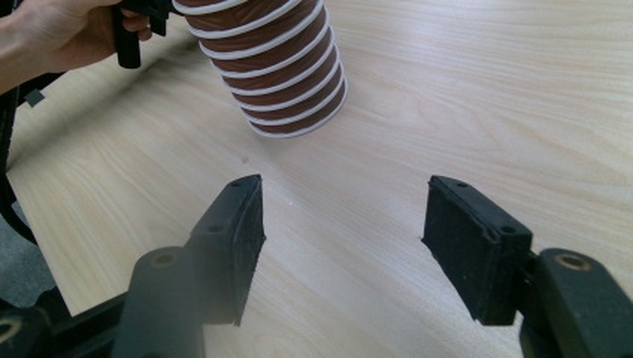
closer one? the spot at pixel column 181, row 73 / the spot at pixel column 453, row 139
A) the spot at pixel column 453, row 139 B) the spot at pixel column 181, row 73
A
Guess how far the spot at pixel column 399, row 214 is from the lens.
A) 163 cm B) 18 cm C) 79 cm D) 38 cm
B
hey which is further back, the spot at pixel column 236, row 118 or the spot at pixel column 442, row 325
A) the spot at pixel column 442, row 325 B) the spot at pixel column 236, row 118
B
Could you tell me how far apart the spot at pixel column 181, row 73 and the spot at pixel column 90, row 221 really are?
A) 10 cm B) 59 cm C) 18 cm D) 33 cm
C
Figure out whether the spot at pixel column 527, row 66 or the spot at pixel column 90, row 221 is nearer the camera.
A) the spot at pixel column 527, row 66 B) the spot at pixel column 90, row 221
A
